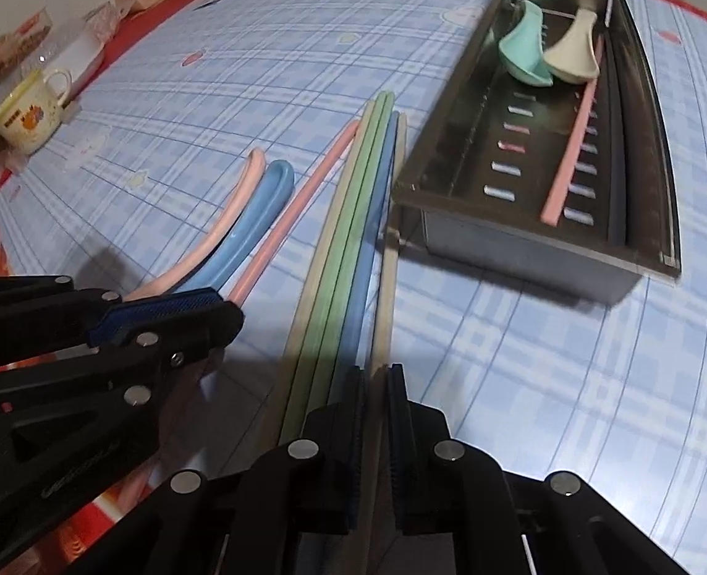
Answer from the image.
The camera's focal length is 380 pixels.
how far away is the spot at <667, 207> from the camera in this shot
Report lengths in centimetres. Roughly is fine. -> 9 cm
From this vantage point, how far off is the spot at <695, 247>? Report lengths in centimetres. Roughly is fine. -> 12 cm
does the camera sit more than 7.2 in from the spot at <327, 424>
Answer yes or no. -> no
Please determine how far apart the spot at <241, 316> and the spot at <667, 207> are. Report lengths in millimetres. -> 165 mm
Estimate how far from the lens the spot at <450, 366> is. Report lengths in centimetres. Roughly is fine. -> 13 cm
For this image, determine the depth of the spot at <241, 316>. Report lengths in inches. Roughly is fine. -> 6 in
